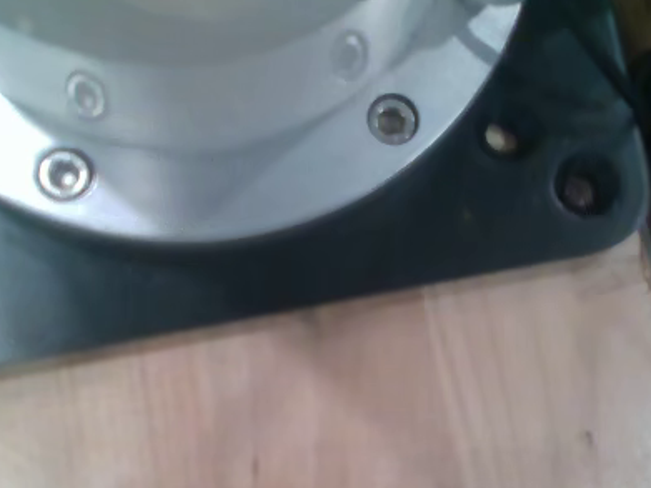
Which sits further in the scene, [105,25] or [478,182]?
[478,182]

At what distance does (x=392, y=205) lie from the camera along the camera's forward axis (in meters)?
0.17

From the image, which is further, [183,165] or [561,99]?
[561,99]

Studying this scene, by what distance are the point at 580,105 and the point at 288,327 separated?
6.7 centimetres

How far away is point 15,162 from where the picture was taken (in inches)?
6.23

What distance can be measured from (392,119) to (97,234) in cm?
5.0

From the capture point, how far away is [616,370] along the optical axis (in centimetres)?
18.5

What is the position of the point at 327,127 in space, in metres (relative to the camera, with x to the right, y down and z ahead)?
(0.000, -0.015, 0.134)

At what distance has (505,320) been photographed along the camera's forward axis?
0.606 feet

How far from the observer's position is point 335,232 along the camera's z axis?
164mm

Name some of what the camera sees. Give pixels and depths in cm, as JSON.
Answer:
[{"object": "black base plate", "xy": [257, 270], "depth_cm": 16.2}]

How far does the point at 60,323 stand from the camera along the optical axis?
0.576 feet

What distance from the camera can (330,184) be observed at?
0.523 ft

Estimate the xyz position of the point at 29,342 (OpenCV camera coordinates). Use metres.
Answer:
(-0.050, 0.017, 0.175)

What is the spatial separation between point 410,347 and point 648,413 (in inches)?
1.80

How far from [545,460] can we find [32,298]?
0.310ft

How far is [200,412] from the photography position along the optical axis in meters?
0.18
